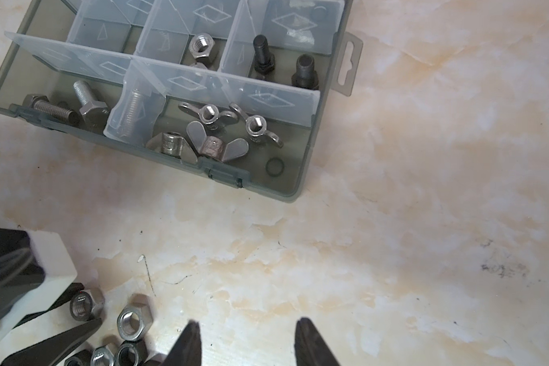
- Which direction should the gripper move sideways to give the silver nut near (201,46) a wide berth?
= right
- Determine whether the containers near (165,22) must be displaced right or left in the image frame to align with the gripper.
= right
